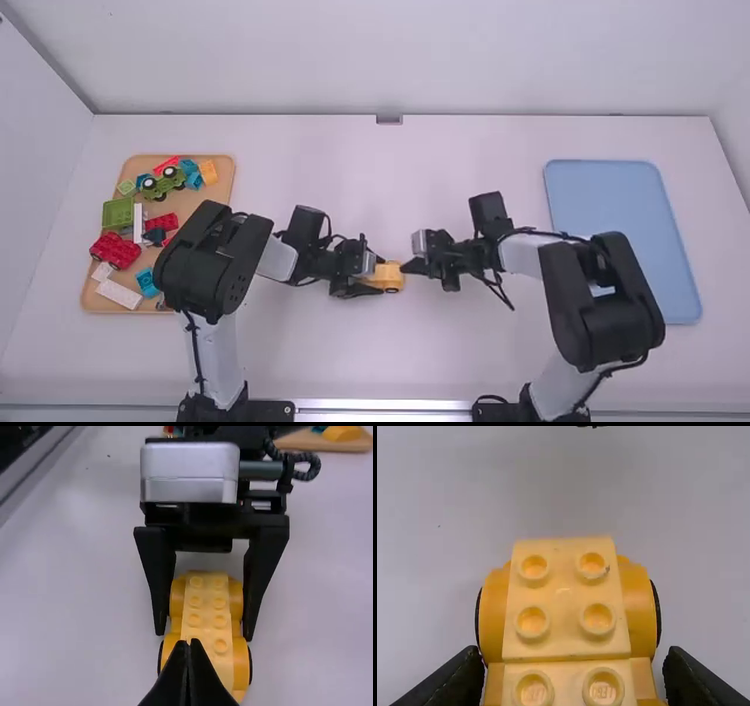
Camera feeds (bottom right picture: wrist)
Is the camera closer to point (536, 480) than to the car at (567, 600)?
Nope
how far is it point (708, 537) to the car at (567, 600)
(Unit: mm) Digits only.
96
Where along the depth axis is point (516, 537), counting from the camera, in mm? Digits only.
152
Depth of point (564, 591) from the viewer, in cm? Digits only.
8.5
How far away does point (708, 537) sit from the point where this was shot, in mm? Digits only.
143
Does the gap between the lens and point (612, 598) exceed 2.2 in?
Yep
